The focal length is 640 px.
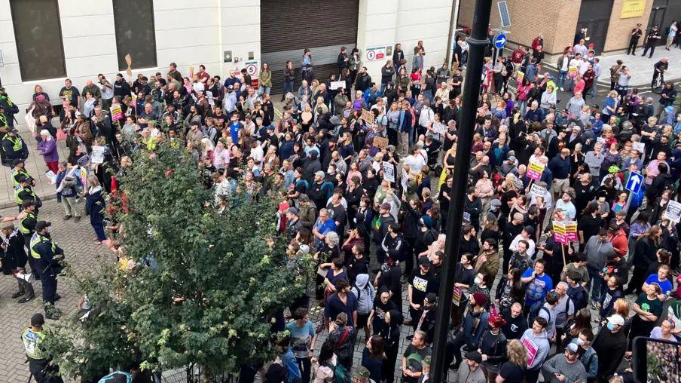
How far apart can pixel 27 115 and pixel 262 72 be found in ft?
24.0

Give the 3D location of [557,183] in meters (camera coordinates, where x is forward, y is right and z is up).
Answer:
(14.79, 4.96, 0.18)

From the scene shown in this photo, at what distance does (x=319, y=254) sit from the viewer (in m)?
10.6

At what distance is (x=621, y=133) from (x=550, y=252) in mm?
6525

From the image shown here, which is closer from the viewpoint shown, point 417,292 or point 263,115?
point 417,292

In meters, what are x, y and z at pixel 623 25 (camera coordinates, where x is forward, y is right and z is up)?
(30.31, 13.24, 7.78)

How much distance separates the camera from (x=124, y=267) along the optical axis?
8.58m

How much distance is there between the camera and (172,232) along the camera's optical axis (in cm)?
737

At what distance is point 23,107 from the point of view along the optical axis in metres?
19.4

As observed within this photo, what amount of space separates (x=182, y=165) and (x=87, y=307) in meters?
2.25

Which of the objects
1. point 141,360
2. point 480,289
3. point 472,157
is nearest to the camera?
point 141,360

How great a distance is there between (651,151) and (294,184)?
9565 mm

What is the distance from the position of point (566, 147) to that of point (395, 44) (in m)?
11.2

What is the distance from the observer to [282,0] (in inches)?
897

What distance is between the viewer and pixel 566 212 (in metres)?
11.9

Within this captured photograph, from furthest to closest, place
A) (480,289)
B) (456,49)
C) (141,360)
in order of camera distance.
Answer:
1. (456,49)
2. (480,289)
3. (141,360)

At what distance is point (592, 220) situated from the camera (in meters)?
12.0

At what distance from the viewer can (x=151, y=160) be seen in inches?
381

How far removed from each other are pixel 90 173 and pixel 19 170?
4.65 ft

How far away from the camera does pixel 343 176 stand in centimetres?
1337

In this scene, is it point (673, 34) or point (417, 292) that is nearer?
point (417, 292)

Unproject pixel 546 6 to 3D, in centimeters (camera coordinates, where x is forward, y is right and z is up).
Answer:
(2787, 888, 797)
